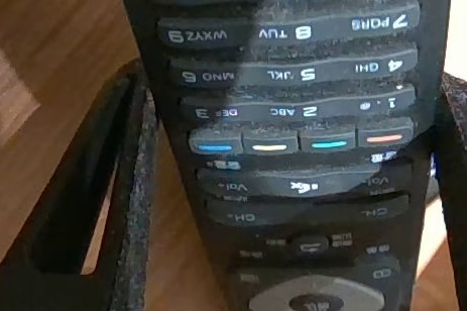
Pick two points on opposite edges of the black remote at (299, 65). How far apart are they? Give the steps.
Real size ~ 4.2 cm
Endpoints: (141, 65), (443, 65)
Size in pixels = 443 - 141 = 302 px
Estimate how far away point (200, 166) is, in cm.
10.5
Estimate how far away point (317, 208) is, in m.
0.109
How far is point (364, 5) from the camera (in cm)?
8.4
